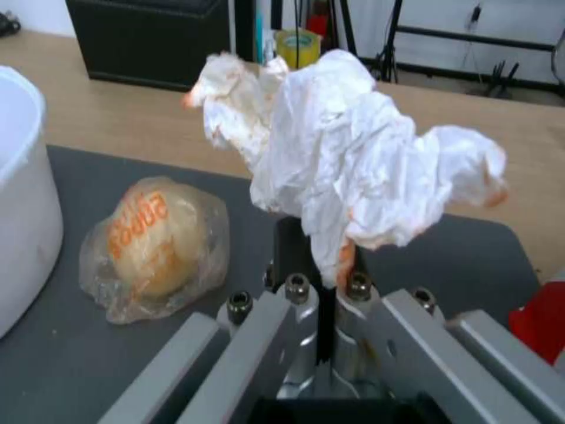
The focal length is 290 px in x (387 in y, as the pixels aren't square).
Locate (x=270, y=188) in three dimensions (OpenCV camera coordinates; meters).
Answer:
(-0.005, -0.007, 0.110)

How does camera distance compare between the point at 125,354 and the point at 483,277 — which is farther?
the point at 483,277

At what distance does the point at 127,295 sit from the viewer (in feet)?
0.684

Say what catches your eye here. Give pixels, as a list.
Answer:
- crumpled white tissue (353, 159)

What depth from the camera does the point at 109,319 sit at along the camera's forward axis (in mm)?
210

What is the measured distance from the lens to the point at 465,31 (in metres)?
2.485

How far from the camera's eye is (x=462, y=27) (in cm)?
247.5

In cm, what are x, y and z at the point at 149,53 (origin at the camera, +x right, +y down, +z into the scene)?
(-20.2, -17.7, 42.3)

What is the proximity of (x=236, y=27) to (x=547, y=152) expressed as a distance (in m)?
0.589

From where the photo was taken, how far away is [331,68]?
0.363ft

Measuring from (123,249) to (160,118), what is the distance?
0.754ft

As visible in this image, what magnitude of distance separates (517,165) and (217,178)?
39.2 cm

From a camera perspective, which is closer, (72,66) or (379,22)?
(72,66)

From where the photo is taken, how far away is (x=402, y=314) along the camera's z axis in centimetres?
7.6

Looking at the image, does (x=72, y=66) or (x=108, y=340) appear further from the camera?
(x=72, y=66)

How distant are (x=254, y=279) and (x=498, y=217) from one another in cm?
27.6

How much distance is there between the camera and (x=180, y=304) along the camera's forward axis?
221mm

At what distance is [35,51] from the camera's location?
0.505 m
